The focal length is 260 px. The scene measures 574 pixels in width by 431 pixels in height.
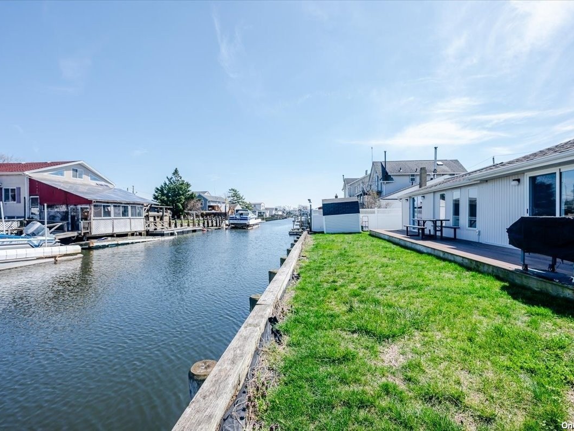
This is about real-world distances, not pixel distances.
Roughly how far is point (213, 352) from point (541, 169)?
31.2 ft

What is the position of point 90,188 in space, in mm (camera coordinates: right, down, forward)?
(-18086, -2512, 25040)

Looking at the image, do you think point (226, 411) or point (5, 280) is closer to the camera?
point (226, 411)

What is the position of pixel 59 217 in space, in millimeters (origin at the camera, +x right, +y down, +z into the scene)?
(-17886, 200, 21421)

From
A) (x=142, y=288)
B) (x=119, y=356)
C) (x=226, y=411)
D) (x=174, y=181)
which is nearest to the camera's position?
(x=226, y=411)

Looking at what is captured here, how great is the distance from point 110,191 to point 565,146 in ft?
99.1

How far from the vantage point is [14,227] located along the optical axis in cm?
1818

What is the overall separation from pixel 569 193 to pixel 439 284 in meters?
4.50

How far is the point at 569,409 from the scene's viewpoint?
6.50ft

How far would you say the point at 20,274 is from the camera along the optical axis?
11764 millimetres

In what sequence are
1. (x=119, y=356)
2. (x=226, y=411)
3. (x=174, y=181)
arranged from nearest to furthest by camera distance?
1. (x=226, y=411)
2. (x=119, y=356)
3. (x=174, y=181)

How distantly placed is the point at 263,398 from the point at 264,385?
0.17 metres

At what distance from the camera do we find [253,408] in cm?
228

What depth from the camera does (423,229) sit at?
11.3 m

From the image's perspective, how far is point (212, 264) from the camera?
44.5 ft

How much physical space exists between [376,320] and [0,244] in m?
17.9

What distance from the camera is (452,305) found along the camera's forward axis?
4169 mm

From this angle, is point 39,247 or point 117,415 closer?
point 117,415

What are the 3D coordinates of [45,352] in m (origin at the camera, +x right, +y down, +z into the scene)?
(-4.83, 2.75, 5.44)

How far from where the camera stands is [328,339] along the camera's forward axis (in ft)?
11.0

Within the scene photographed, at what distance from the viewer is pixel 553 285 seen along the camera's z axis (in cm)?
436

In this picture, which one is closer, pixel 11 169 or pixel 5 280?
pixel 5 280

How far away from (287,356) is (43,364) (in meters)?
5.05
